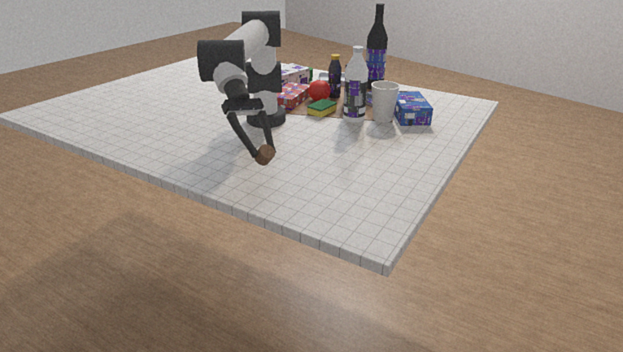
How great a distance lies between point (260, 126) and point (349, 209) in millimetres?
491

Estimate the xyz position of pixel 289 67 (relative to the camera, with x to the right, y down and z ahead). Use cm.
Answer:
(-8.6, -42.0, 163.9)

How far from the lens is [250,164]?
109.1cm

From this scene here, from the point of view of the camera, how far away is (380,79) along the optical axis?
1598mm

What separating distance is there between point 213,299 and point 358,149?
1014mm

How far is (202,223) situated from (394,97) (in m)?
1.368

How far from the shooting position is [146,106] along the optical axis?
4.758 feet

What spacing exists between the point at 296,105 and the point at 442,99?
0.535 meters

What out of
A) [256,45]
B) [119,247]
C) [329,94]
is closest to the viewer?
[256,45]

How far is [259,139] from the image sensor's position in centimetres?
122.4

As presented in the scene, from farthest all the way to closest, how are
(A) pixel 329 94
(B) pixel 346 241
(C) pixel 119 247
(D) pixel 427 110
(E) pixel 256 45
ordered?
(C) pixel 119 247 > (A) pixel 329 94 > (D) pixel 427 110 > (E) pixel 256 45 > (B) pixel 346 241

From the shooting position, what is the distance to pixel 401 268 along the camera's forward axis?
1962 millimetres

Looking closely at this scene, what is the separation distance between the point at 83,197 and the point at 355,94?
6.275ft

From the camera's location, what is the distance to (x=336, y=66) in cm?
147.0

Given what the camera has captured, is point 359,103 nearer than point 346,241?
No

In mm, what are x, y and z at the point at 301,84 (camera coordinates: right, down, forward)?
(-37, -329, 1532)

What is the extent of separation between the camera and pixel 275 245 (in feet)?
6.886

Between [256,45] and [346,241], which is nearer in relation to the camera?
[346,241]

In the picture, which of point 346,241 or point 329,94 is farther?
point 329,94

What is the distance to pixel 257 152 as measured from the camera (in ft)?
2.980

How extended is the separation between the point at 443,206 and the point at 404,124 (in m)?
1.245

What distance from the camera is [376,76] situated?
5.206 feet

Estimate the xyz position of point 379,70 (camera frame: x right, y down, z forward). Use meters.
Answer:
(0.253, -0.393, 1.578)
